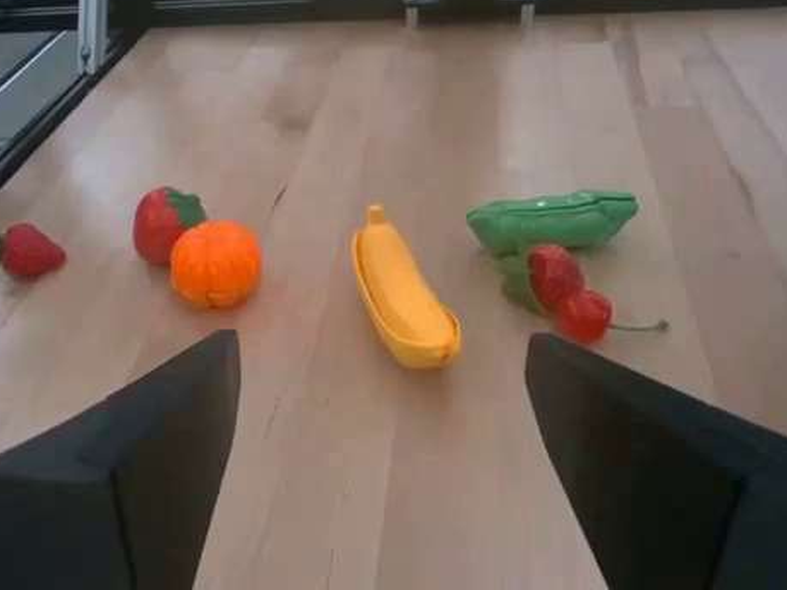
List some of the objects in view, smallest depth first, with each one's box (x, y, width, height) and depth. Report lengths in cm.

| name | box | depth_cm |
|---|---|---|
| yellow banana | [353, 206, 107, 161] | 26.4 |
| red cherry | [556, 290, 56, 53] | 26.9 |
| red cherry | [528, 244, 57, 68] | 28.1 |
| green pea pod | [496, 249, 51, 67] | 29.6 |
| orange pumpkin | [170, 221, 91, 86] | 30.4 |
| green pea pod | [466, 190, 172, 69] | 30.6 |
| red strawberry | [132, 187, 74, 77] | 33.1 |

